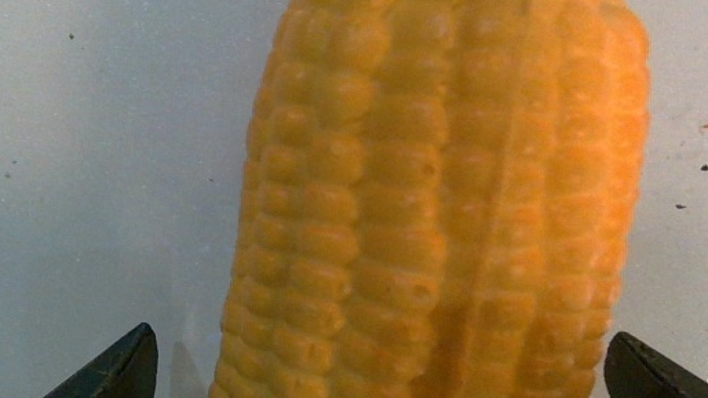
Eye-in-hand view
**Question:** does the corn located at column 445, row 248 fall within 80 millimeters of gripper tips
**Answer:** yes

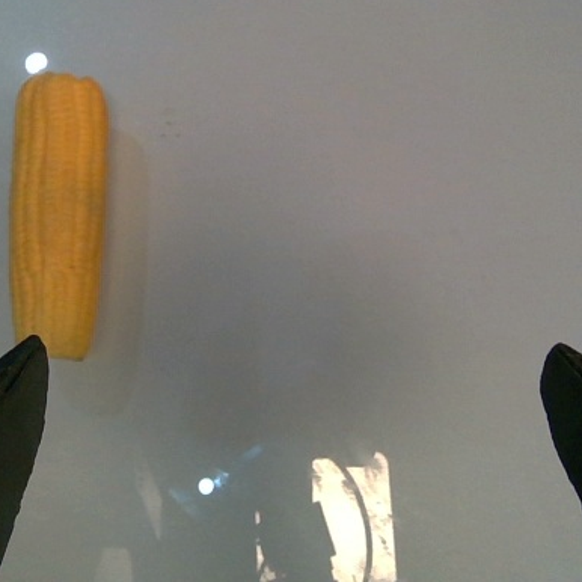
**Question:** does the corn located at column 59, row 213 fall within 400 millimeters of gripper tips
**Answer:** yes

